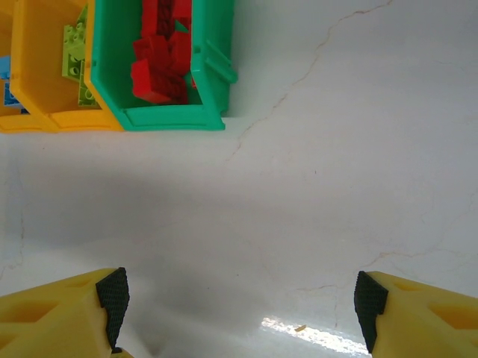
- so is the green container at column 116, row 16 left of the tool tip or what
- Yes
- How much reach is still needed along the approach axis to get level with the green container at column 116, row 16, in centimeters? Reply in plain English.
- Along the gripper's pointing direction, the green container at column 116, row 16 lies ahead of the fingertips by 26.3 cm.
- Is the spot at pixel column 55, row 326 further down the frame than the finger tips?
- Yes.
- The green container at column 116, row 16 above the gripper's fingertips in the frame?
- Yes.
